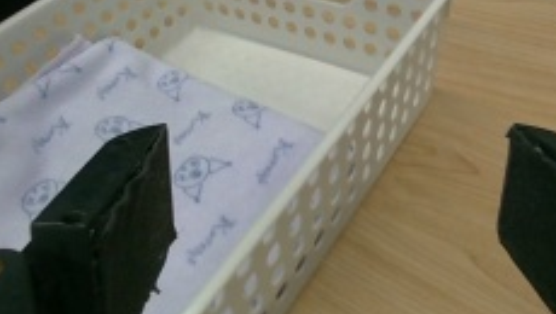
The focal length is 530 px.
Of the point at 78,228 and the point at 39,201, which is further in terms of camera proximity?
the point at 39,201

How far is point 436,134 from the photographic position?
11.75 inches

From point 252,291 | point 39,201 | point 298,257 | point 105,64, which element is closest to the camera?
point 252,291

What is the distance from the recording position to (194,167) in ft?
0.878

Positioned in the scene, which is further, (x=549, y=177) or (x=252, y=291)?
(x=252, y=291)

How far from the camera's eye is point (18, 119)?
0.283 meters

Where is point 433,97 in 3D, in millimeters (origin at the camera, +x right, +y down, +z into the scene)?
(96, -37, 318)

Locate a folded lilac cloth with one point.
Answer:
(131, 119)

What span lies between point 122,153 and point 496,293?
196 mm

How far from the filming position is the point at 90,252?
6.8cm

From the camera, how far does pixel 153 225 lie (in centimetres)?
9.0

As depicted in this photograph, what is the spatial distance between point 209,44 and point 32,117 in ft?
0.467

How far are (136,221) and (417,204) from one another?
208 mm

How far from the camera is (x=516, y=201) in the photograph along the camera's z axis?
0.094 meters

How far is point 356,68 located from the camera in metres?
0.337

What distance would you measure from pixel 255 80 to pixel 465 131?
0.452 feet

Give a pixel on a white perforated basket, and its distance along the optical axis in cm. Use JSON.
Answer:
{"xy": [385, 95], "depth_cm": 22.9}

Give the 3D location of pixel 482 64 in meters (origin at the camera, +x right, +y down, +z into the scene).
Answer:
(0.132, -0.060, 0.334)

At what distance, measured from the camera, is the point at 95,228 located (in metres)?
0.069
